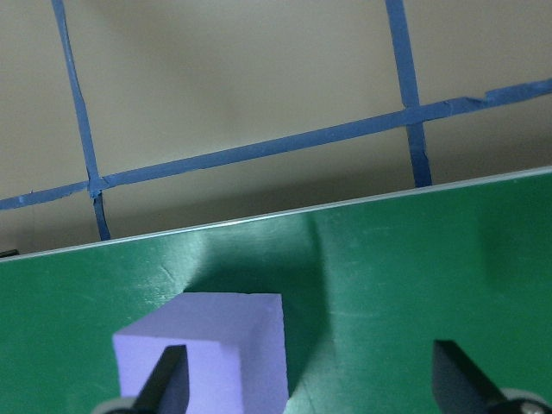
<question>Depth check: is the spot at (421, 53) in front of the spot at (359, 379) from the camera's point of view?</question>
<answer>no</answer>
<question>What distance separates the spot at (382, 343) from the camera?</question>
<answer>I'd say 202 mm.</answer>
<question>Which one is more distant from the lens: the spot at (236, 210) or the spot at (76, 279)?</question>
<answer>That's the spot at (236, 210).</answer>
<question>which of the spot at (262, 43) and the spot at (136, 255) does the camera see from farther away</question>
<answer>The spot at (262, 43) is more distant.</answer>
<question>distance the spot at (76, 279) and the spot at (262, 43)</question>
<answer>It's about 196 mm.</answer>
